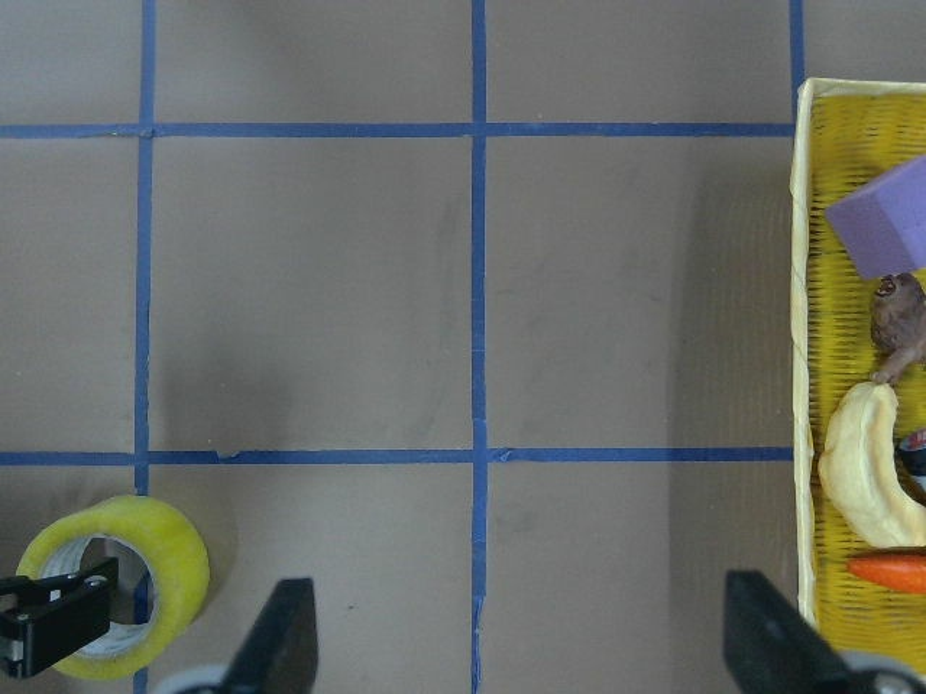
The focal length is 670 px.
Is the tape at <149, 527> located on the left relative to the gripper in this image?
Yes.
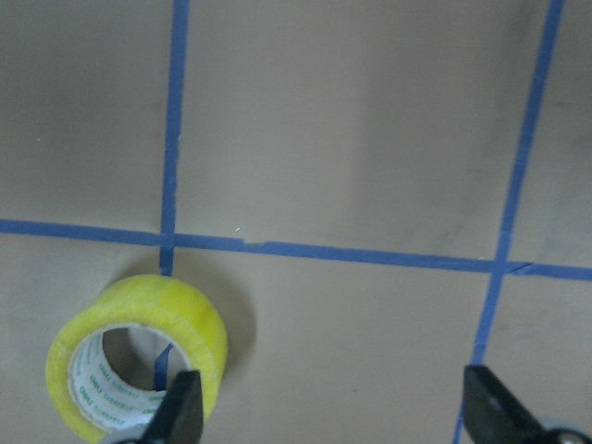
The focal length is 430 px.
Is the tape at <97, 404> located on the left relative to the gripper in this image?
Yes.
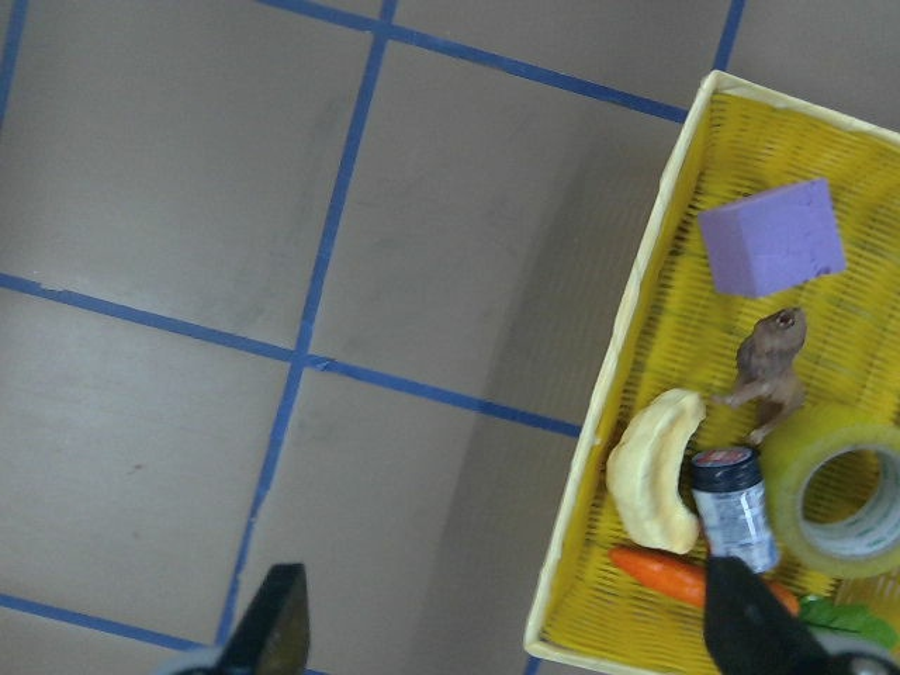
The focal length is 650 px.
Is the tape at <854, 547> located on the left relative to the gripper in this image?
No.
